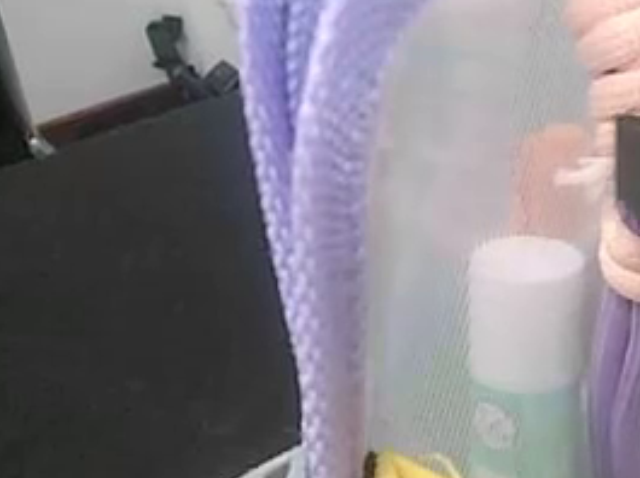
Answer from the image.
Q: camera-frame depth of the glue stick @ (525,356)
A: around 154 millimetres
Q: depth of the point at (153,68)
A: around 1785 millimetres
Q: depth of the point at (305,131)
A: around 111 millimetres
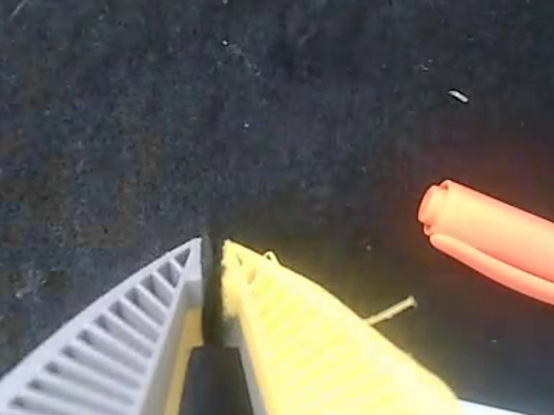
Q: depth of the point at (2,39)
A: around 137 millimetres
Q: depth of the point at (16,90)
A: around 137 millimetres
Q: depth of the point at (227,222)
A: around 137 millimetres
